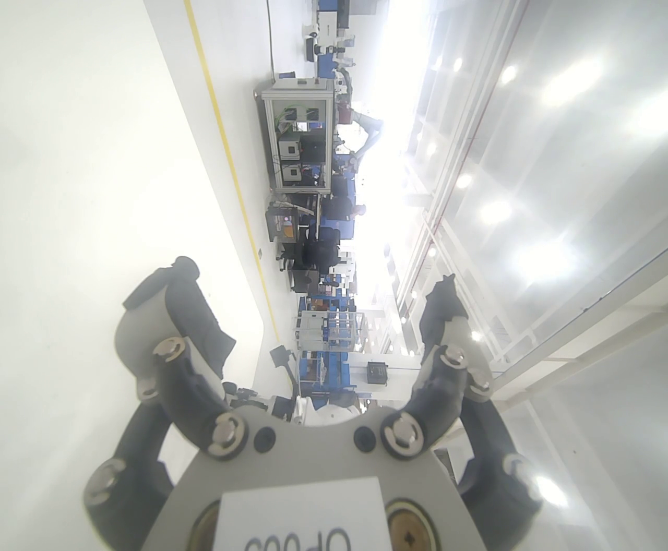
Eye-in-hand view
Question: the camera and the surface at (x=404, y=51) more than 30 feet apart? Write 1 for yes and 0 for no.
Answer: 0

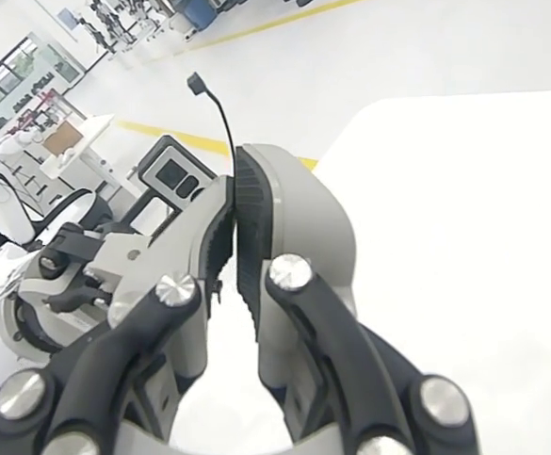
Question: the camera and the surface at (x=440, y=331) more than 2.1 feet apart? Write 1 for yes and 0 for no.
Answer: 0

